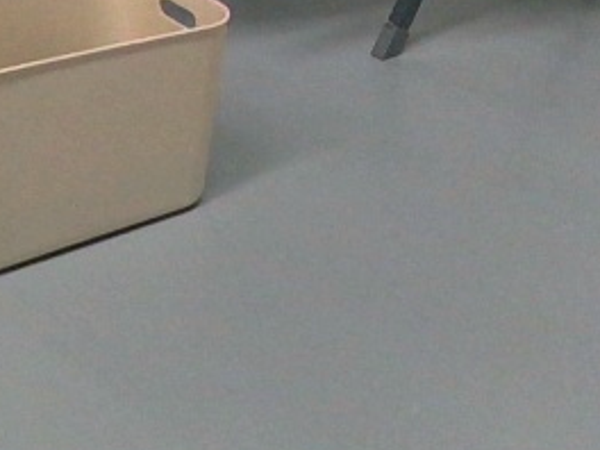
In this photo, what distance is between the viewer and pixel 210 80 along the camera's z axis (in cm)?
102.5

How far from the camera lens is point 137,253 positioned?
40.88 inches

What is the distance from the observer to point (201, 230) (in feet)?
3.59

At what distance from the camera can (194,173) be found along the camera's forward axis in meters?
1.08

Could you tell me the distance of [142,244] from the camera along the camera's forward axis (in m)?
1.05

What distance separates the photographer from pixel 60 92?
90.1cm
